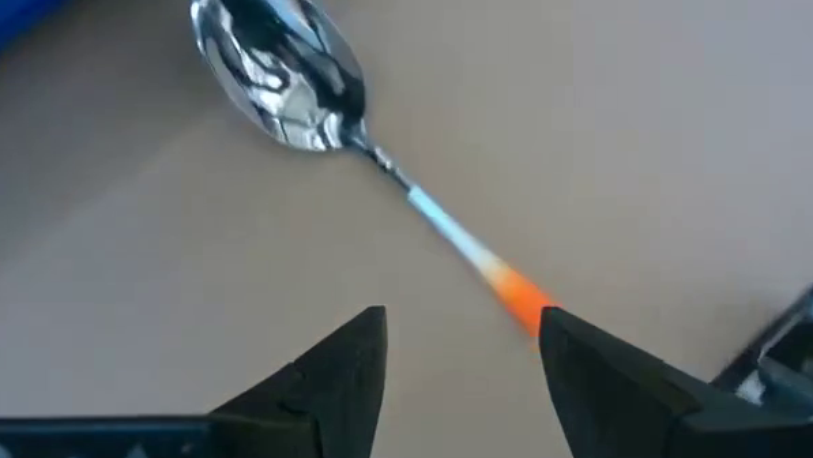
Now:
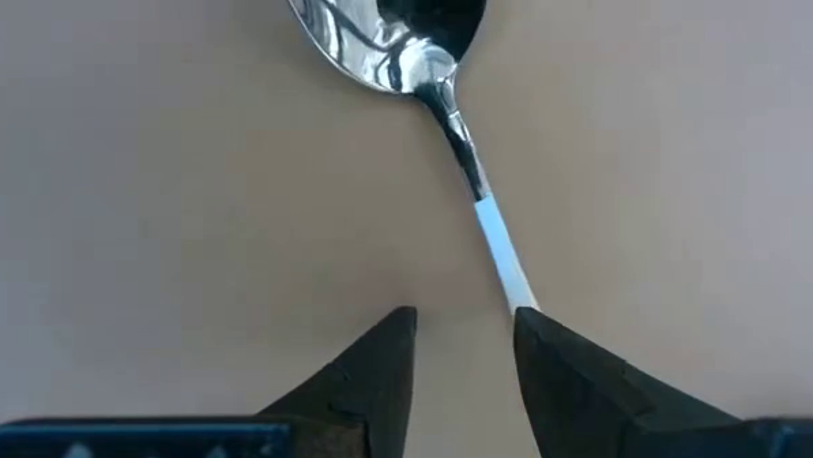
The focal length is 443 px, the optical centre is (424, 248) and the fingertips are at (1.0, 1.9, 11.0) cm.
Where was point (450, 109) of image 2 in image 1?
[373, 148]
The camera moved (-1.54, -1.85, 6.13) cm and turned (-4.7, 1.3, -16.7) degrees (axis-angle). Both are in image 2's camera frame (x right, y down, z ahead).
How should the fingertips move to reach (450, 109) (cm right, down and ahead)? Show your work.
Match in image 1: (373, 148)
Lens distortion: small
Corrected for the turn = (373, 148) rotated by (4.7, -1.3, 16.7) degrees = (399, 97)
Parallax in x = 399 − 450 = -51 px
Pixels from centre = 399 − 424 = -25 px
Depth = (focal length × move right − pixels from centre × move ahead) ÷ parallax = (443 × (-1.54) − (-25) × 6.13) ÷ (-51) = (-682.22 − (-153.25)) ÷ (-51) = -528.97 ÷ (-51) = 10.4 cm
Right of the camera = (x − centre x) × depth ÷ focal length = (450 − 424) × 10.4 ÷ 443 = 0.6 cm
Down from the camera = (y − centre y) × depth ÷ focal length = (109 − 248) × 10.4 ÷ 443 = -3.3 cm
From the fingertips = (right, down, depth) − fingertips = (0.6, -3.3, 10.4) − (1.0, 1.9, 11.0) = (-0.4, -5.2, -0.6) cm
Between the fingers? no
